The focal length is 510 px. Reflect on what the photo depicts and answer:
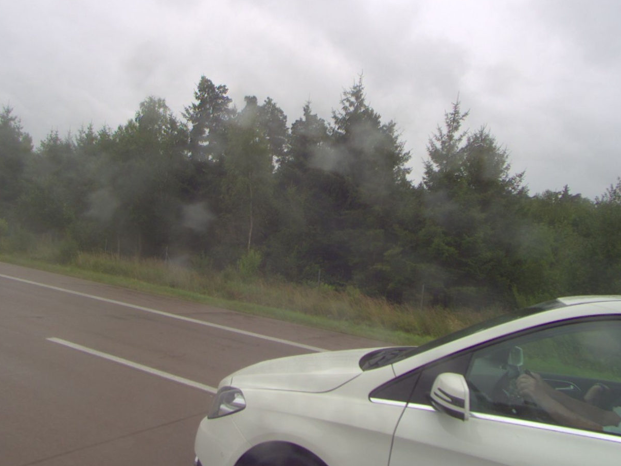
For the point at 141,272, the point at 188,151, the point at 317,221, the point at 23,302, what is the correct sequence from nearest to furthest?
the point at 23,302
the point at 141,272
the point at 317,221
the point at 188,151

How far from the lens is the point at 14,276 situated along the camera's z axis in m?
14.0

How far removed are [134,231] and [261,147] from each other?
33.3 ft

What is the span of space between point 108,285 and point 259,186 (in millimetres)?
14232

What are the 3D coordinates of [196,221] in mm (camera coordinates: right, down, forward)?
(-7352, -693, 32242)

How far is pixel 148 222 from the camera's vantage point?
35.8 meters

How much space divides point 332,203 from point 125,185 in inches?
520

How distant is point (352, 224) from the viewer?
102ft

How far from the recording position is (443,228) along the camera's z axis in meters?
23.8

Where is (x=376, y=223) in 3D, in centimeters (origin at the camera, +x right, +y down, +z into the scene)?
(341, -45, 2666)

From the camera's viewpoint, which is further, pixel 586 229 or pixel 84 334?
pixel 586 229

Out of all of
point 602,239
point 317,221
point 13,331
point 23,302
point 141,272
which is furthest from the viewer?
point 317,221

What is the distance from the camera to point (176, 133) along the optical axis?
1349 inches

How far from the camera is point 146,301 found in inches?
488

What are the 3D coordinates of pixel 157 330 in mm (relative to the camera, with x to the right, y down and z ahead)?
(-2670, 1637, 8630)

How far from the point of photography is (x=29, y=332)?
6.86 metres

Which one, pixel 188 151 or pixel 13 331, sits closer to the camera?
pixel 13 331

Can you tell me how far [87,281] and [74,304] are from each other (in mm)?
5961

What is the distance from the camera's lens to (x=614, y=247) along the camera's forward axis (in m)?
21.3

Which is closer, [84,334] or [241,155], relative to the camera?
[84,334]

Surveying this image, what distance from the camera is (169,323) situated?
9.59m

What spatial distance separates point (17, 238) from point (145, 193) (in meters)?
8.27

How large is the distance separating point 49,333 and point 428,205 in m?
21.6
